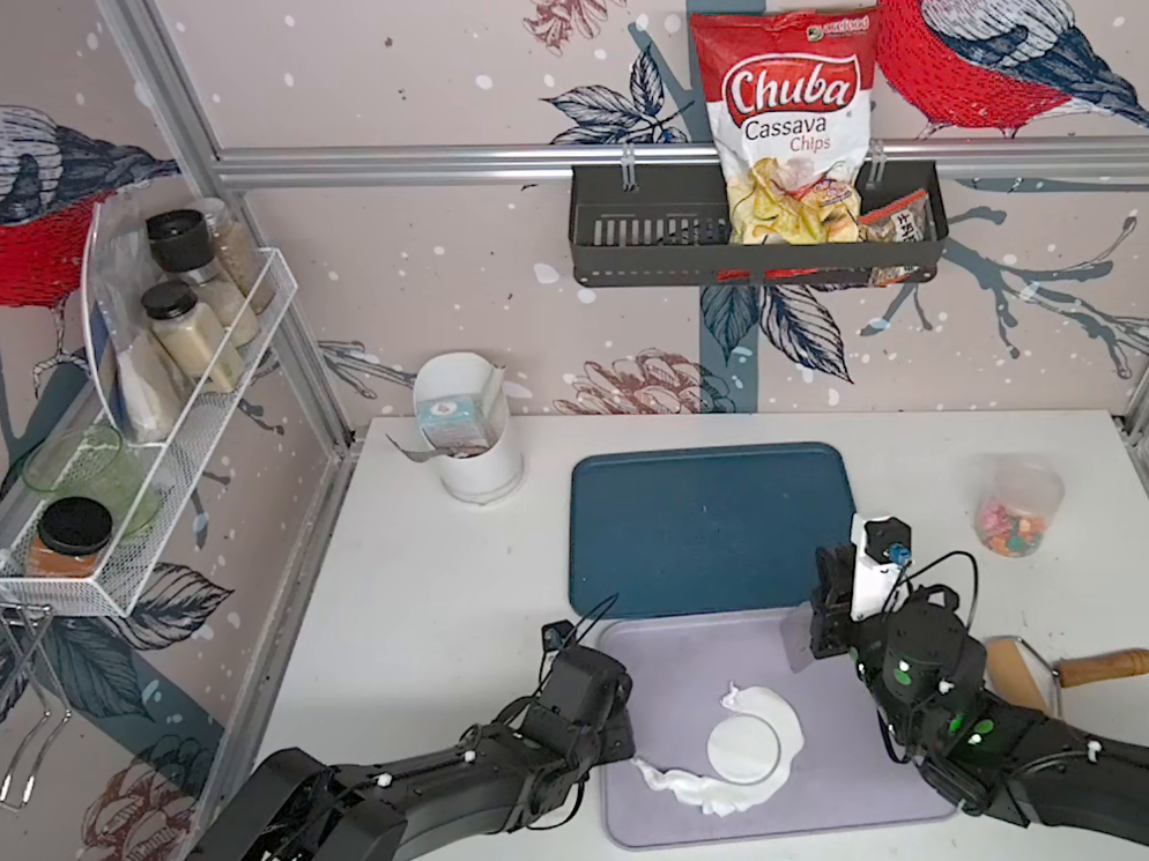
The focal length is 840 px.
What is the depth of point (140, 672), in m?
0.85
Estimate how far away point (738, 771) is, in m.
0.89
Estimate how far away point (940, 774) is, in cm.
63.0
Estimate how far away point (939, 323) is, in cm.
117.2
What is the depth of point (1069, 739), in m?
0.59
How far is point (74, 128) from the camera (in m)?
0.77
